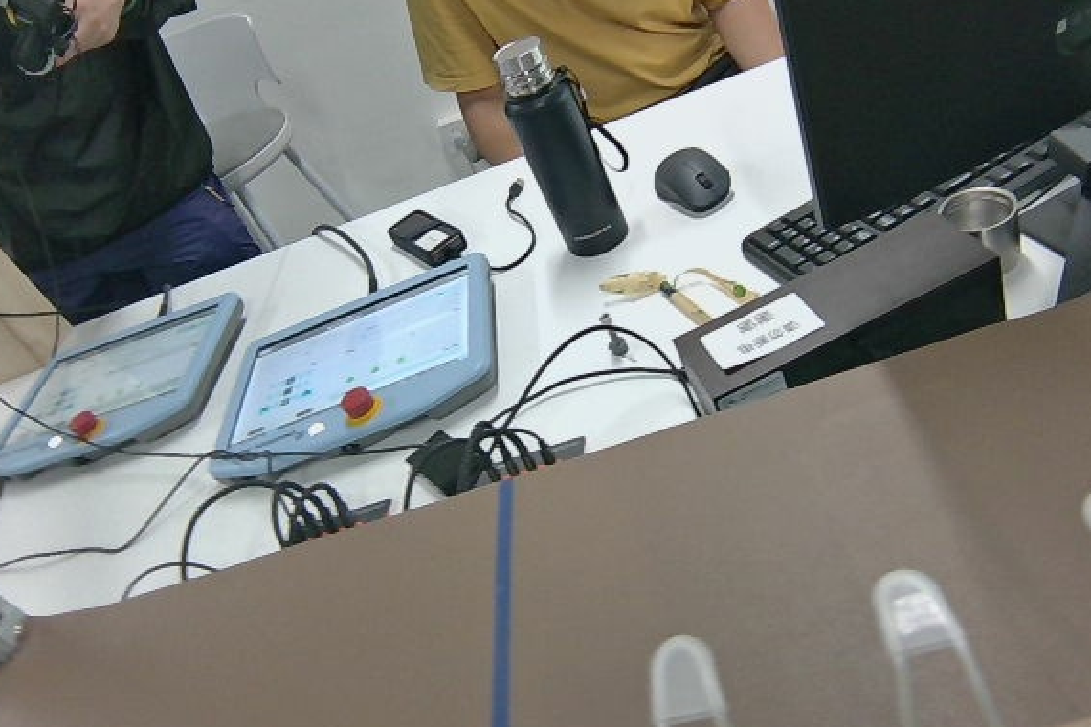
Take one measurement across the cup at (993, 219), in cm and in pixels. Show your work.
True size ≈ 6.0 cm
Edge pixels: (962, 191), (1020, 244)
Apparent size = √((1020 − 962)² + (244 − 191)²) = 79 px
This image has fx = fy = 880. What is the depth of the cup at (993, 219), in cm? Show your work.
Distance from the camera = focal length × true size ÷ apparent size = 880 × 6.0 ÷ 79 = 66.8 cm
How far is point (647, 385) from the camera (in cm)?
75.3
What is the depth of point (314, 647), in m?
0.525
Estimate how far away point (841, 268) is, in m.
0.670
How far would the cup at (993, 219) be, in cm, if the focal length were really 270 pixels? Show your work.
Distance from the camera = focal length × true size ÷ apparent size = 270 × 6.0 ÷ 79 = 20.5 cm
